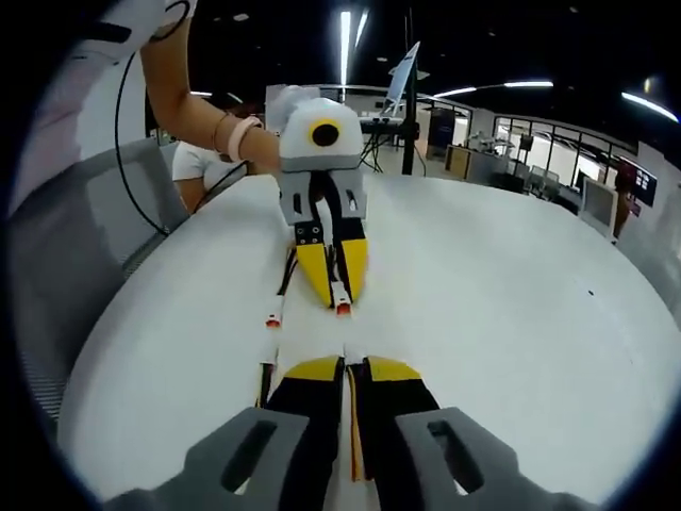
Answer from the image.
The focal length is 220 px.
[INFO] distance from camera to pixel <460, 116>: 185.1 inches
[INFO] the red-tipped lead at <273, 318> / pixel <413, 188> distance: 16.4 inches
[INFO] closest to lens, the red-tipped lead at <273, 318> or pixel <494, 287>: the red-tipped lead at <273, 318>
[INFO] pixel <381, 376> range from camera: 3.4 inches
[INFO] pixel <494, 287> to pixel <460, 116> straight line: 263.5 inches
[INFO] viewer distance to pixel <361, 97>: 195.2 inches
